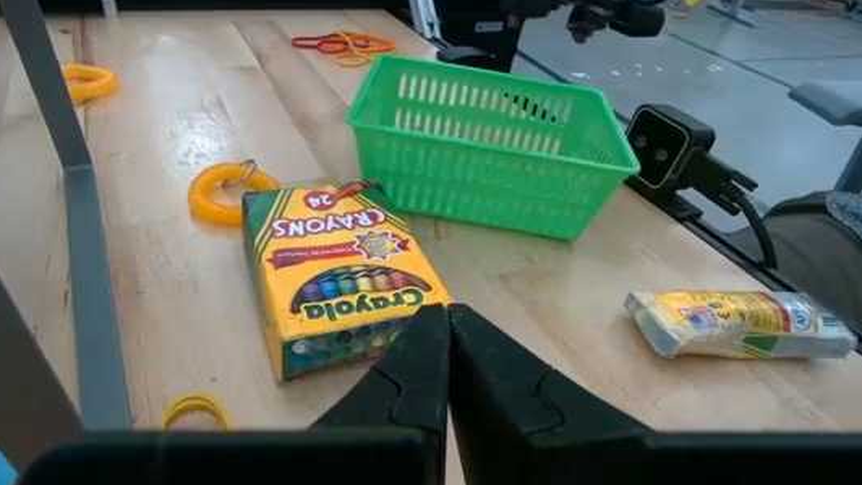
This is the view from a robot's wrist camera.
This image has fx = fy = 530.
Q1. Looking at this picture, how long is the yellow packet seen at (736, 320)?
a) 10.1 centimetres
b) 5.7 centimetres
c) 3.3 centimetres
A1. a

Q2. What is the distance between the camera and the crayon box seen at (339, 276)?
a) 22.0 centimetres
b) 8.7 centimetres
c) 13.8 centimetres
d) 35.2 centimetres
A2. a

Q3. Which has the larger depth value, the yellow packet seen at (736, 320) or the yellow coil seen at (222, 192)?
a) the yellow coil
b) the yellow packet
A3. a

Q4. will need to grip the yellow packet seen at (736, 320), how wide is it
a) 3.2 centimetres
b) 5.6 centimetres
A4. a

